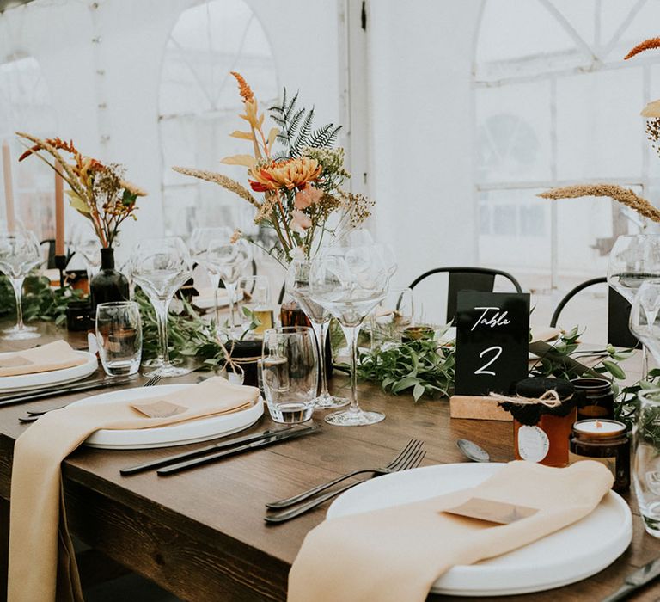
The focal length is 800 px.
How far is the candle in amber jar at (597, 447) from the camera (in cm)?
95.6
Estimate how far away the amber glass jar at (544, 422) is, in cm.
102.8
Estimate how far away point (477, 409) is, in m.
1.31
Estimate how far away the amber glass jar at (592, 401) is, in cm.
110.5
